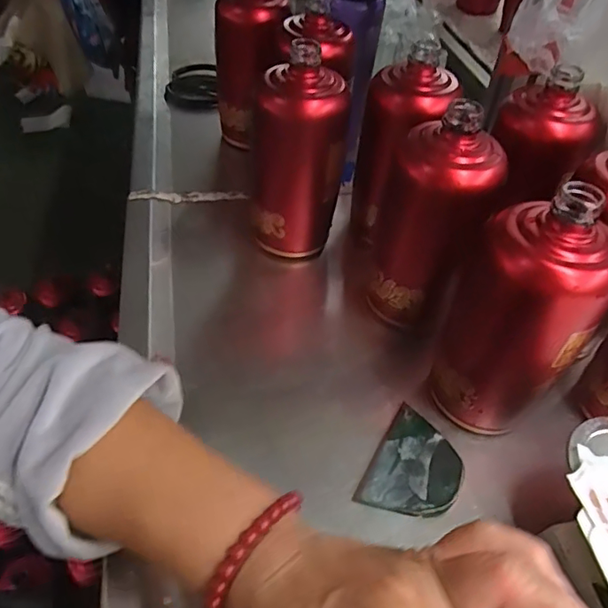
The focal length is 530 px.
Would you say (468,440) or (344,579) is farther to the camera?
(468,440)

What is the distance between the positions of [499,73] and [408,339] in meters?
0.280

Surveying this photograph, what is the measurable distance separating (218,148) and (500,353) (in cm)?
44.9

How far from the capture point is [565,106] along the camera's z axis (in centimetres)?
42.4

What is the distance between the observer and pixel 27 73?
1.261 metres

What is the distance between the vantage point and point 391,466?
37.1cm

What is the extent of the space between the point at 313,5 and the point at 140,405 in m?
0.412

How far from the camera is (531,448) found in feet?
1.350

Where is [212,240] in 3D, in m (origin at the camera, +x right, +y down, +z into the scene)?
(-0.098, -0.068, 0.562)

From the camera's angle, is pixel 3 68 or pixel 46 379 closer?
pixel 46 379

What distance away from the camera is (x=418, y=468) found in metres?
0.369

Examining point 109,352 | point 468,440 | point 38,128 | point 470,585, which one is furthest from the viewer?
point 38,128

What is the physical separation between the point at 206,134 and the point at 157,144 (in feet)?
0.207

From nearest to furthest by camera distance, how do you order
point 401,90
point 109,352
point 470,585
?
point 470,585 → point 109,352 → point 401,90

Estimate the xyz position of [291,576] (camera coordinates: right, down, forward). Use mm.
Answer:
(-5, 109, 215)

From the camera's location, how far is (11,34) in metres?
1.157

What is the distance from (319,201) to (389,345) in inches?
5.64

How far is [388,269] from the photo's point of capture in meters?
0.465

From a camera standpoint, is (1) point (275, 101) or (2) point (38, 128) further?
(2) point (38, 128)

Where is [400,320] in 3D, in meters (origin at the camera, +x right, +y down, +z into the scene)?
(0.083, 0.014, 0.458)

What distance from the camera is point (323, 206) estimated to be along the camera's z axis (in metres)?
0.481

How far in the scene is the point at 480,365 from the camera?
14.87 inches

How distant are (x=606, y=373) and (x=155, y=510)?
33.2 centimetres
